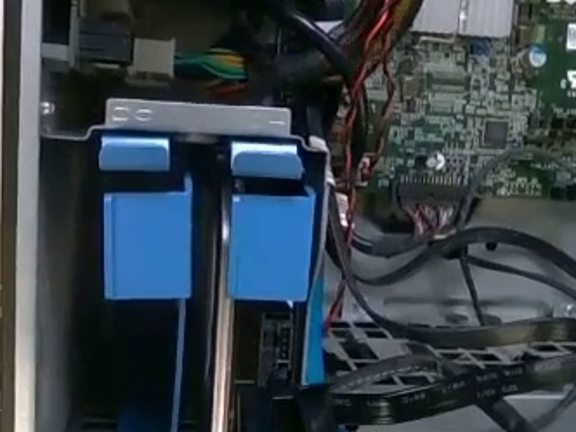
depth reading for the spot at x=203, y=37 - 28.8 cm
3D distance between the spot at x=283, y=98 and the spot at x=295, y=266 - 9.8 cm
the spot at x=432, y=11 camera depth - 30.2 cm
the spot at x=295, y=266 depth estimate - 17.1 cm
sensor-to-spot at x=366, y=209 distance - 32.3 cm
